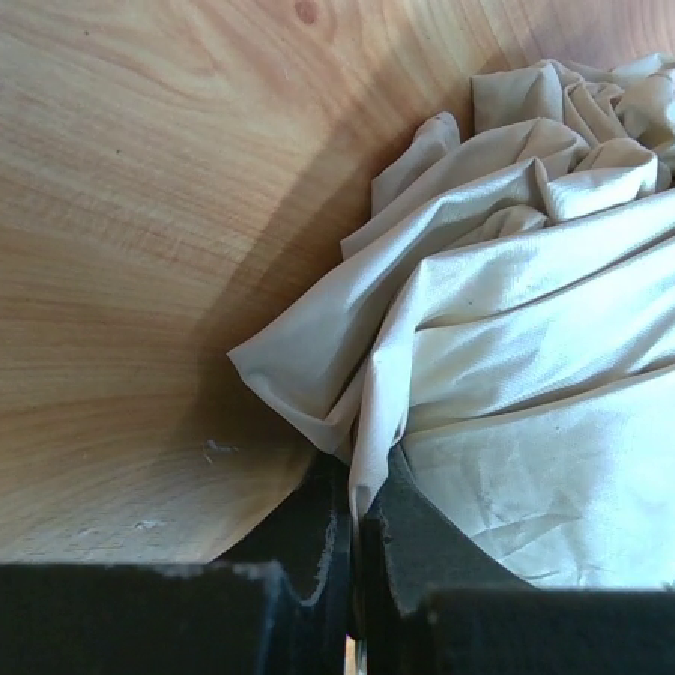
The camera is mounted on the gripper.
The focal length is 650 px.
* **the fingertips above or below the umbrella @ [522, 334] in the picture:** below
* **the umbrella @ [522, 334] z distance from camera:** 11.3 cm
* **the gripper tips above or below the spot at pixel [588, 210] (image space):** below
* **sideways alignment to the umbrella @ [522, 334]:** right 2.9 cm
